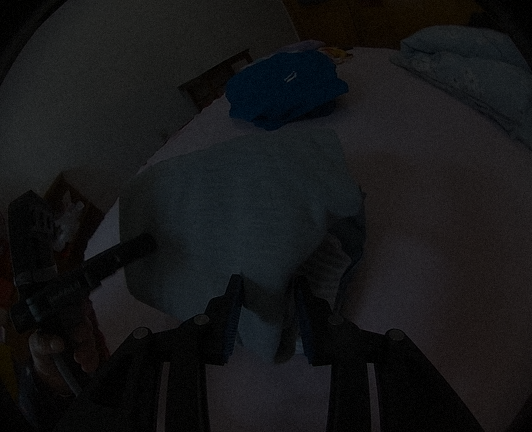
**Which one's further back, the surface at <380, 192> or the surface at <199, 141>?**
the surface at <199, 141>

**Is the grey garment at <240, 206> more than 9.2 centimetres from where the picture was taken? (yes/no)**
yes

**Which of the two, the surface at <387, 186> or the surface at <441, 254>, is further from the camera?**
the surface at <387, 186>

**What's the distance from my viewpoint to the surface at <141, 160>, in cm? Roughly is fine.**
roughly 140 centimetres

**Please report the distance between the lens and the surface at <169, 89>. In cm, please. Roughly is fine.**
roughly 129 centimetres

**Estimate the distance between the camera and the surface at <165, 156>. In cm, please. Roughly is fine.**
roughly 62 centimetres

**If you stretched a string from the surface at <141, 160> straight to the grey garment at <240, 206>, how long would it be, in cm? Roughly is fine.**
roughly 174 centimetres

